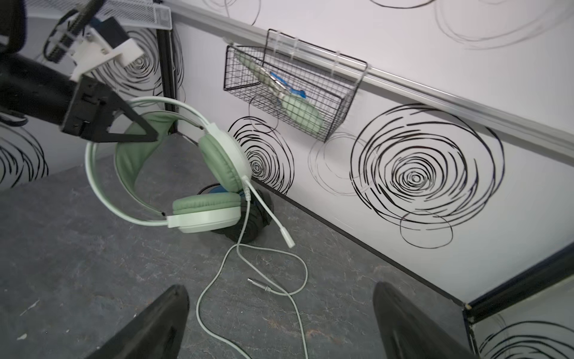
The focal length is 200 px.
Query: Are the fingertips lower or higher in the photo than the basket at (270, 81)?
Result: Lower.
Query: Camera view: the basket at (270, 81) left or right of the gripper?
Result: Left.
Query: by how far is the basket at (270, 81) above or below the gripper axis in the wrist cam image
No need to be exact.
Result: 7 cm up.
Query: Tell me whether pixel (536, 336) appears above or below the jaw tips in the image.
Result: Below.
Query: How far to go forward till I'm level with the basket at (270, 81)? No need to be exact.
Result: 38 cm.
